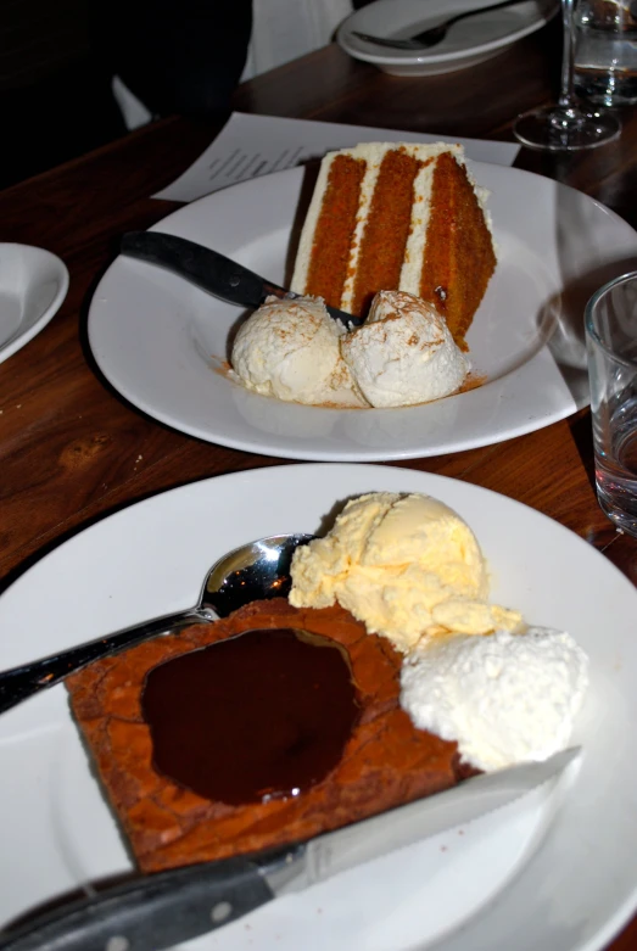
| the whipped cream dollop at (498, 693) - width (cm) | 5 |
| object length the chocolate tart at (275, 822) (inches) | 4 |
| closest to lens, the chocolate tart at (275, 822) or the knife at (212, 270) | chocolate tart |
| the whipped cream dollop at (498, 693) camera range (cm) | 40 |
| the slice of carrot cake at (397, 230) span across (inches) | 3 |
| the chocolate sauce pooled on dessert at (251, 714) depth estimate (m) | 0.40 |
